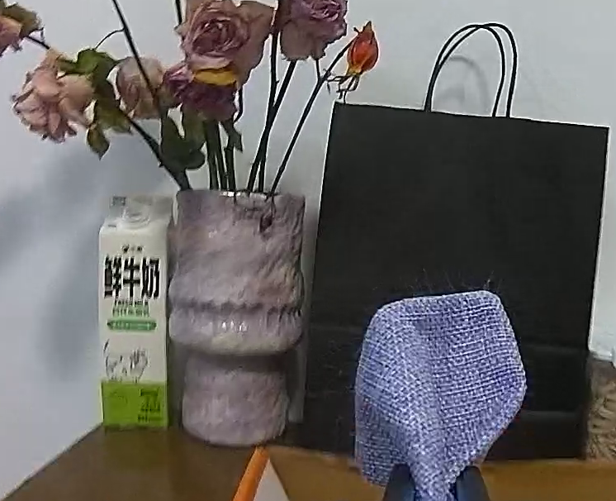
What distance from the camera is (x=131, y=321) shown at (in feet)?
2.005

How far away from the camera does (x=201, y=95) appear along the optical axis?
0.484 metres

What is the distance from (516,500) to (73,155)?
2.058 ft

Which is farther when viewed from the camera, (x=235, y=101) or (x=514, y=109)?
(x=514, y=109)

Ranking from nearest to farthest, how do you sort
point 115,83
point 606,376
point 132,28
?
point 606,376, point 115,83, point 132,28

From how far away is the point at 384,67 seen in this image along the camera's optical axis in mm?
649

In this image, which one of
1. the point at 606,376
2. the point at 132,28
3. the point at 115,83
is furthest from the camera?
the point at 132,28

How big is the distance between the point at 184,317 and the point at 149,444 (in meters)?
0.130

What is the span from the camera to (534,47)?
2.027 feet

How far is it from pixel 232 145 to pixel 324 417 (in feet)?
0.854

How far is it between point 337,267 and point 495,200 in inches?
6.08

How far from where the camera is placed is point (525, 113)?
0.625 m

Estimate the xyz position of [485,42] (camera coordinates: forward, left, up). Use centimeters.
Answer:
(62.8, -18.3, 23.1)

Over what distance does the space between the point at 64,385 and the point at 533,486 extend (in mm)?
597

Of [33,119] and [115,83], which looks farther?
[115,83]

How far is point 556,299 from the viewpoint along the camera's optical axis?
1.695ft

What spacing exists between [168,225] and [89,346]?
227 mm

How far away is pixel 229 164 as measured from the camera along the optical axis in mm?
555

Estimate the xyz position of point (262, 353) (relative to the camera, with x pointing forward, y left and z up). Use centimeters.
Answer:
(57.0, 4.4, -9.4)

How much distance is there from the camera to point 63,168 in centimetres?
73.0

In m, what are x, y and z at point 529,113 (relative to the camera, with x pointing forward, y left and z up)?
(0.624, -0.232, 0.152)

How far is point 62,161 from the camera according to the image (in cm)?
73.0
